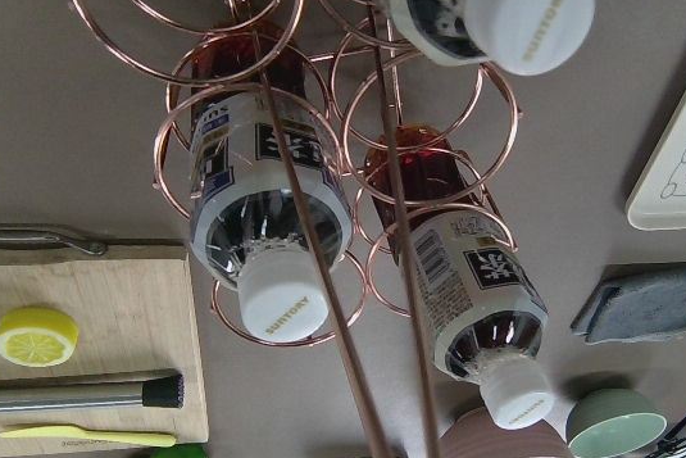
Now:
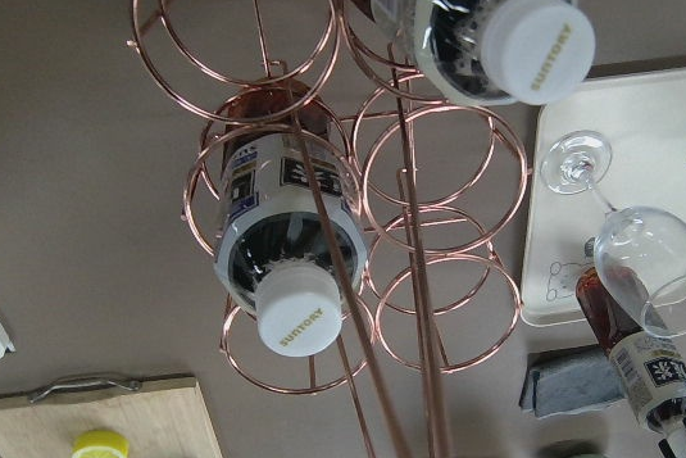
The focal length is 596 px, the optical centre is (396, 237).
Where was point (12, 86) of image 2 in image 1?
out of view
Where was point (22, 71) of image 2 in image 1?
out of view
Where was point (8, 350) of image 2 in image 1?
out of view
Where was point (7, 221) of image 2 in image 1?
out of view
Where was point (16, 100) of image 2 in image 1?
out of view
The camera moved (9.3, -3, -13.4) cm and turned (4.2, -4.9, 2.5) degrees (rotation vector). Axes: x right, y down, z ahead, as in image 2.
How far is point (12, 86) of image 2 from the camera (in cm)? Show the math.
In image 1: out of view, so can't triangulate
Estimated depth ≈ 44.2 cm
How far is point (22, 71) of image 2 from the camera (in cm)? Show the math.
In image 1: out of view, so can't triangulate
Estimated depth ≈ 43.5 cm
